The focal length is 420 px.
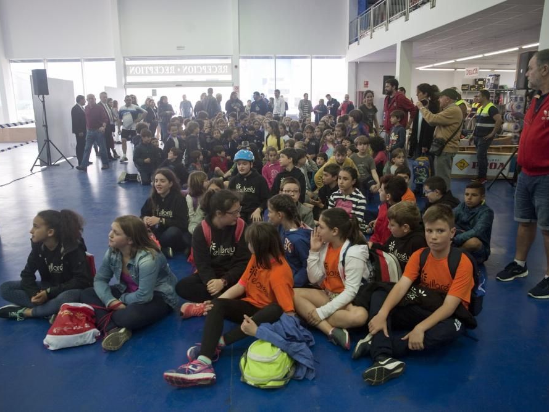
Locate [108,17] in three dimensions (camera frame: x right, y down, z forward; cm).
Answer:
(-691, -786, 1732)

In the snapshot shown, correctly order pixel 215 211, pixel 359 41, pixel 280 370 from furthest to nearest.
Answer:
1. pixel 359 41
2. pixel 215 211
3. pixel 280 370

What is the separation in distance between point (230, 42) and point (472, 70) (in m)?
10.1

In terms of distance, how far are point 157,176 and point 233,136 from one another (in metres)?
4.44

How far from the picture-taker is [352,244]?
9.36ft

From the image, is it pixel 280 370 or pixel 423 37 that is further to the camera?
pixel 423 37

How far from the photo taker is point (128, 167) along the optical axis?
10.2 meters

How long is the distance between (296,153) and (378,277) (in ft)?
9.50

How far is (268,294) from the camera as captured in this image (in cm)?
277

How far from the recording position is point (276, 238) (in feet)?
8.75

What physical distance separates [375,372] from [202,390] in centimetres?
97

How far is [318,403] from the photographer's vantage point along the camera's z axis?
2.20 metres

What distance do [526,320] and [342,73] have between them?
17.6 metres

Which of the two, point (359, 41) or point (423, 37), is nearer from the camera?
point (423, 37)

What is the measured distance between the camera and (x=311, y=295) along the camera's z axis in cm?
291

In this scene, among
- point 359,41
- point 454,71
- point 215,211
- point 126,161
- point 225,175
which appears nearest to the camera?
point 215,211

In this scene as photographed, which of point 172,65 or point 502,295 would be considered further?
point 172,65

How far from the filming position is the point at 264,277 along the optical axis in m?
2.73

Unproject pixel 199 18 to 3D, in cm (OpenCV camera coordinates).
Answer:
(-316, -788, 1743)

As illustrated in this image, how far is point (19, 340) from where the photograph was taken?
2831 mm

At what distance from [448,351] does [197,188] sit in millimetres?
2876

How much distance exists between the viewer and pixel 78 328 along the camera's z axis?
8.99ft

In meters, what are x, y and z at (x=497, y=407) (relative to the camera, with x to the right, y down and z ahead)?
(1.14, 1.04, 2.14)
